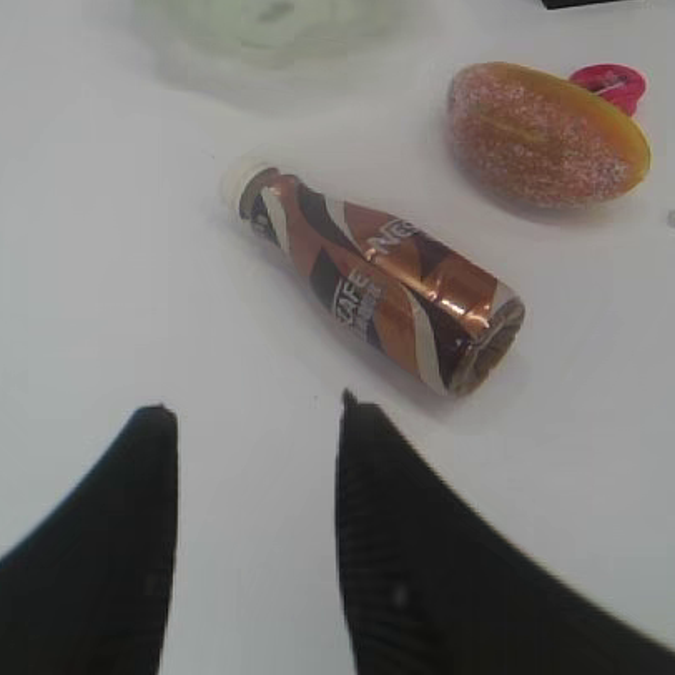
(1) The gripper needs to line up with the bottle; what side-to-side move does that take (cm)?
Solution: 5.9 cm to the right.
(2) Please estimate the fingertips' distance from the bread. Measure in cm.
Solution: 34.9 cm.
